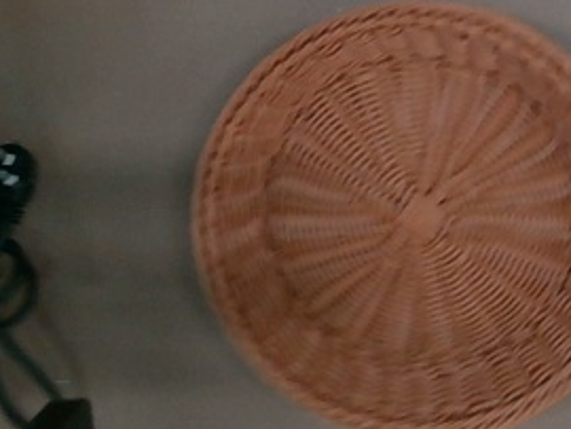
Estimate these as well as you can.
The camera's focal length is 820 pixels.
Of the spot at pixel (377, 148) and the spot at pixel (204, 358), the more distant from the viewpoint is the spot at pixel (204, 358).
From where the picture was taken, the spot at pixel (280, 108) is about 549 millimeters away.
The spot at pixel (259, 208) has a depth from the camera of 582 millimeters.
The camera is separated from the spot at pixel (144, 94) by 606 millimeters.
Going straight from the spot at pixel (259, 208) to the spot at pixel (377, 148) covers 91 millimeters.
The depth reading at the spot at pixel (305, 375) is 584 millimeters.
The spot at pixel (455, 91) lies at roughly 538 millimeters from the camera.
